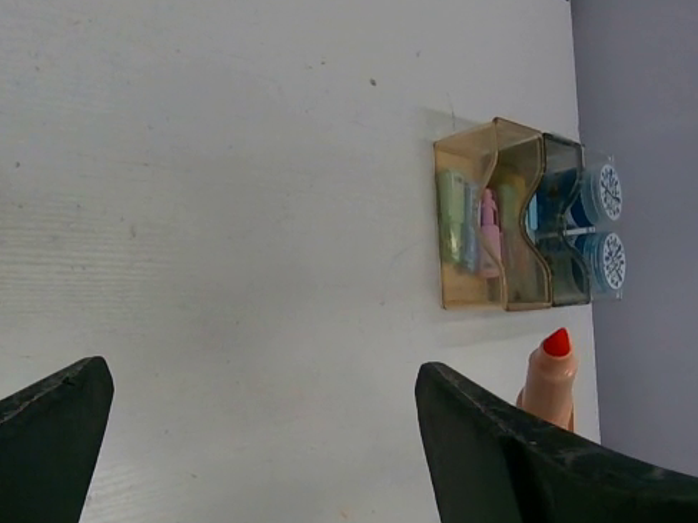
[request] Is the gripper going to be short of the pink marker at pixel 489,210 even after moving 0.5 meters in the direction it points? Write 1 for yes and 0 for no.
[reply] 0
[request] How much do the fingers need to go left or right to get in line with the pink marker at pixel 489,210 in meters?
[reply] 0.200 to the right
